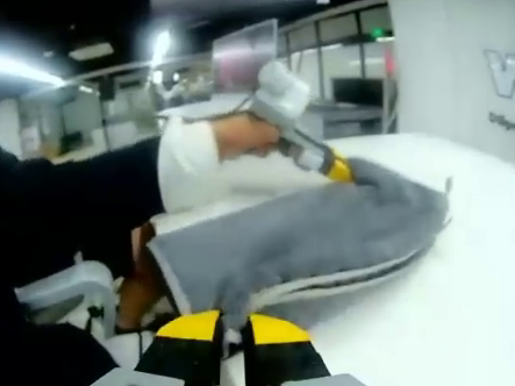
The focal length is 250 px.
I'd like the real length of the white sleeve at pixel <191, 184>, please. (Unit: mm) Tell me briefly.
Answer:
Roughly 129 mm.
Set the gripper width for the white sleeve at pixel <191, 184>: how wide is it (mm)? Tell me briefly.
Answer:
About 86 mm.
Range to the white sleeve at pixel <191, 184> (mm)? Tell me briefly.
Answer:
Looks like 353 mm.
